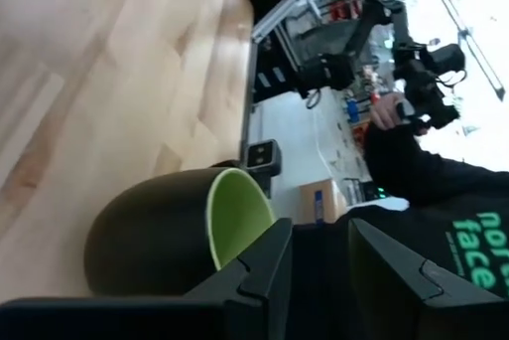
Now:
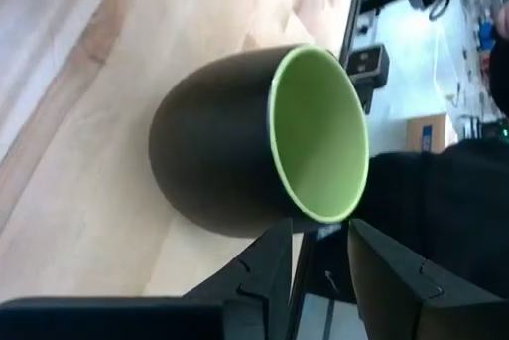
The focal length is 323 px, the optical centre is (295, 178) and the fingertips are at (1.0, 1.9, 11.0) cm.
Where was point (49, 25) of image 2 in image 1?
out of view
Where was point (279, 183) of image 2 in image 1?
[213, 268]
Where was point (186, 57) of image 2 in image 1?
[110, 171]
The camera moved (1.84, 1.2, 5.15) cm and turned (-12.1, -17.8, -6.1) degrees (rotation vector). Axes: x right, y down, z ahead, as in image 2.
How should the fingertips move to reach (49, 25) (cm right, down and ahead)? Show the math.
Same point in image 1: out of view, so can't triangulate
Depth ≈ 16.2 cm
Right of the camera ≈ -12.6 cm
Down from the camera ≈ -7.8 cm
From the fingertips = (right, down, depth) - fingertips = (-12.6, -7.8, 16.2) - (1.0, 1.9, 11.0) = (-13.6, -9.7, 5.2) cm
Between the fingers? no
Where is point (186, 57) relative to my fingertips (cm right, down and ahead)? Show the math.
Same point in image 1: (110, 171)
Lens distortion: small
Corrected for the turn = (110, 171) rotated by (12.1, 17.8, 6.1) degrees = (228, 93)
Shift in x = 228 - 186 = 42 px
Pixels from centre = 228 - 295 = -67 px
Depth = (focal length * move right - pixels from centre * move ahead) / shift = (323 * 1.84 - (-67) * 5.15) / 42 = (594.32 - (-345.05)) / 42 = 939.37 / 42 = 22.4 cm
Right of the camera ≈ -7.7 cm
Down from the camera ≈ -8.5 cm
From the fingertips = (right, down, depth) - fingertips = (-7.7, -8.5, 22.4) - (1.0, 1.9, 11.0) = (-8.7, -10.4, 11.4) cm
Between the fingers? no
